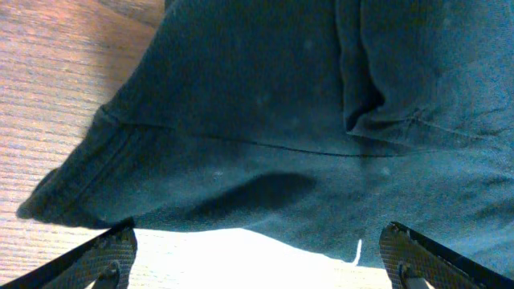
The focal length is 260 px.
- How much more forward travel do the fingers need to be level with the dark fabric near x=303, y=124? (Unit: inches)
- about 1.3 in
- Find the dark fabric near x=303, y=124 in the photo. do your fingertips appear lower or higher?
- lower
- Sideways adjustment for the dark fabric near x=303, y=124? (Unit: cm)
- 2.0 cm to the right
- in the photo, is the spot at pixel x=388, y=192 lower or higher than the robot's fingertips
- higher
